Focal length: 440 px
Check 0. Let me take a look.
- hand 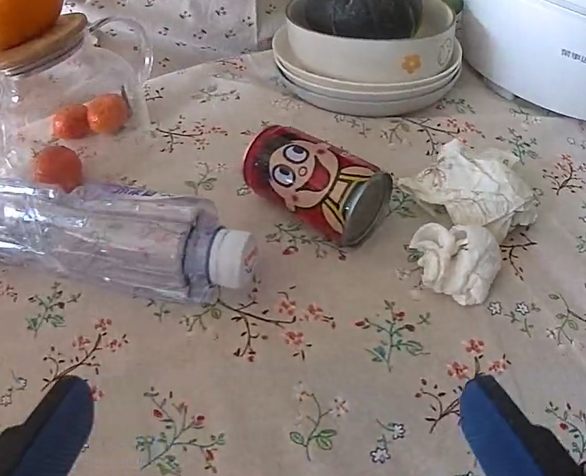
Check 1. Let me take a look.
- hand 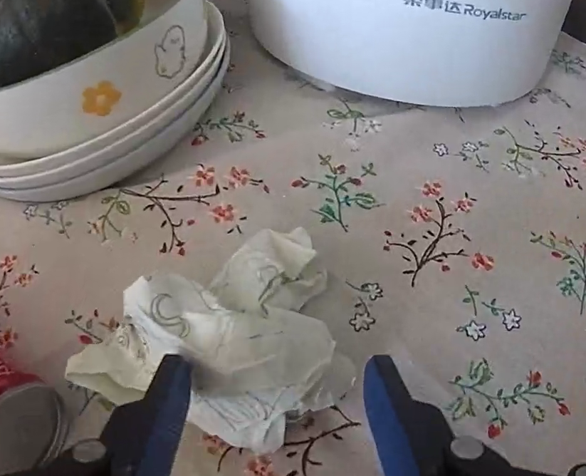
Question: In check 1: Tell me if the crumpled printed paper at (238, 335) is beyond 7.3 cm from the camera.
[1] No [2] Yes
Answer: 2

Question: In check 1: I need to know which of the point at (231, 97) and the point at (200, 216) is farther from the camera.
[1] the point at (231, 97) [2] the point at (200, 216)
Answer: 1

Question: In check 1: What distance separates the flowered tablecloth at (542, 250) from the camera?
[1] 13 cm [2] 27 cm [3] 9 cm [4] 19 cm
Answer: 4

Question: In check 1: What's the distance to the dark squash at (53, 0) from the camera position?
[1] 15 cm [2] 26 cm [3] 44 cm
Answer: 1

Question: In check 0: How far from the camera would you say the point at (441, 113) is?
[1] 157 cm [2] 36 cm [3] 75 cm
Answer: 2

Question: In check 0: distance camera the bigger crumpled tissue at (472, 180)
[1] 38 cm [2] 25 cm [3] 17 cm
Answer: 2

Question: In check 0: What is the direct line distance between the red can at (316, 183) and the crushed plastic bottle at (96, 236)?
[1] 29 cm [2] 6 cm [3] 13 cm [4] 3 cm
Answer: 3

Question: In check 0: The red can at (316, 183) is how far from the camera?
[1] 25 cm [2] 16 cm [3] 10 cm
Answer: 1

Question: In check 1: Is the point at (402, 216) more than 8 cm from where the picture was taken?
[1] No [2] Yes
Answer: 2

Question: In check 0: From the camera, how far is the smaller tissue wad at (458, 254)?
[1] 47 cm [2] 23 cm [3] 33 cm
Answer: 2

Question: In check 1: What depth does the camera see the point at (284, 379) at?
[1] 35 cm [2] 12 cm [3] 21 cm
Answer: 2

